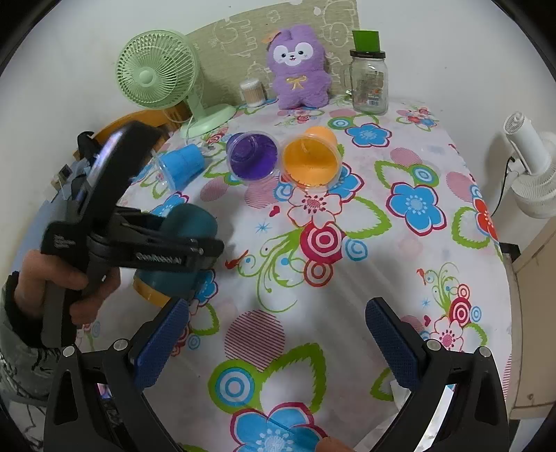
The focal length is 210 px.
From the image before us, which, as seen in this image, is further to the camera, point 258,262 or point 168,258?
point 258,262

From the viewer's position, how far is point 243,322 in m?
0.194

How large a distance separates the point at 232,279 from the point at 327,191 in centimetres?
15.8

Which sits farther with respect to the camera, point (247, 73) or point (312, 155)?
point (247, 73)

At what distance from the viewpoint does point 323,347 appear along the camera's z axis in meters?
0.164

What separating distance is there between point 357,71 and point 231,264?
16.56 inches

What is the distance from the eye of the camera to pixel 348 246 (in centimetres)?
21.3

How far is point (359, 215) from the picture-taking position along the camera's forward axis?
232mm

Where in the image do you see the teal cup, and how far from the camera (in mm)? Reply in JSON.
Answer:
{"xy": [187, 225], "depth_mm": 202}

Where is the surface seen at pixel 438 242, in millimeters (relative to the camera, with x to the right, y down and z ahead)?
(179, 5, 186)

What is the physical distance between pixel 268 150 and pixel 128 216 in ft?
0.704

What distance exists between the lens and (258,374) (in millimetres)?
163

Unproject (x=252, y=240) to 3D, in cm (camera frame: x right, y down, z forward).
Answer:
(-2.8, 0.3, 24.7)

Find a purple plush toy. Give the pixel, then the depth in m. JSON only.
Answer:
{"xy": [300, 69], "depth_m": 0.358}

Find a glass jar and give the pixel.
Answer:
(370, 83)

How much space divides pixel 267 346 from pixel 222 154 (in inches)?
13.64

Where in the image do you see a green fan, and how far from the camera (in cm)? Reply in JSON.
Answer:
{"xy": [156, 74], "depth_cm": 30.2}

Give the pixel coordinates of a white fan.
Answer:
[532, 167]

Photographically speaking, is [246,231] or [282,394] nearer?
[282,394]

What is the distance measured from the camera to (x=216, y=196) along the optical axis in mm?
311

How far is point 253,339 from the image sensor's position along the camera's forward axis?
0.600 ft

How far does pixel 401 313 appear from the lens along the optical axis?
0.161 meters
